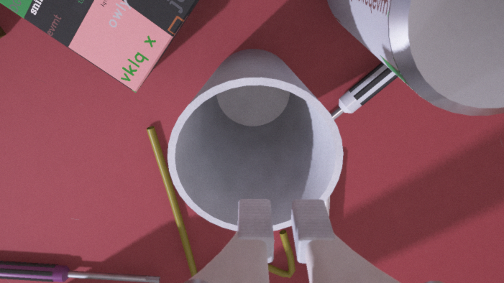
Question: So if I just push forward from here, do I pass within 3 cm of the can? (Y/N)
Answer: N

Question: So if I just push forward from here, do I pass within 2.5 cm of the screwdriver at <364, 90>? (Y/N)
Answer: N

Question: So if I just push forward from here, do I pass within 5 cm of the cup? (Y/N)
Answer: Y

